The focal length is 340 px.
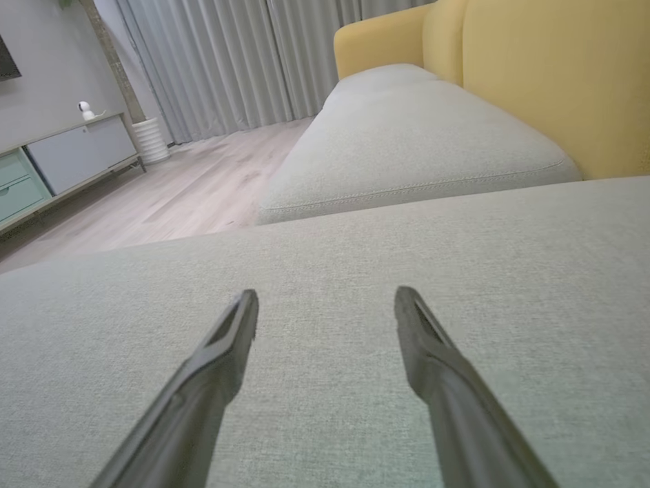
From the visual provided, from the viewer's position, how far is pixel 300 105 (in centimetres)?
359.4

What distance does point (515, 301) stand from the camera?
21.6 cm

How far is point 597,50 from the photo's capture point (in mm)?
503

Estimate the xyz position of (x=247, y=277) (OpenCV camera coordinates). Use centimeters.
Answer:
(-7.0, 3.0, 30.5)

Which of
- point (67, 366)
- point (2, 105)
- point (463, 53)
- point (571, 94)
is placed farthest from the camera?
point (2, 105)

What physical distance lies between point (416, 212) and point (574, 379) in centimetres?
23.3

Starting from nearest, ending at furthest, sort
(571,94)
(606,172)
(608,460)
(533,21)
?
(608,460) < (606,172) < (571,94) < (533,21)

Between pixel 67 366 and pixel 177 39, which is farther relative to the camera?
pixel 177 39

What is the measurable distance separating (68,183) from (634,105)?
8.788ft

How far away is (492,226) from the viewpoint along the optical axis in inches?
12.14

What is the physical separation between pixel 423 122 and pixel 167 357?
27.93 inches

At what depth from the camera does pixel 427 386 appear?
0.077 meters

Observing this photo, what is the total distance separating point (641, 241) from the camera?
249mm

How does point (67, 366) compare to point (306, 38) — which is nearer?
point (67, 366)

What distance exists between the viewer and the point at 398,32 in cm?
241.0

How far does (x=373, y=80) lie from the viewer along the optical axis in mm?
1733

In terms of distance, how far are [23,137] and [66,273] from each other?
2.633 m

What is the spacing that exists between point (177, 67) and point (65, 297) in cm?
389.2

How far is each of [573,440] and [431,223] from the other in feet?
0.724

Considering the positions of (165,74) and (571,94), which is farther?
(165,74)

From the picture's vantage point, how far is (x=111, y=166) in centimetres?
254.5

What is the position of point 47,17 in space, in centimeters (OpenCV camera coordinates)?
(-209.4, -171.4, 257.2)

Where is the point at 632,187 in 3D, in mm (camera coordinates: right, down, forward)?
(311, -57, 342)
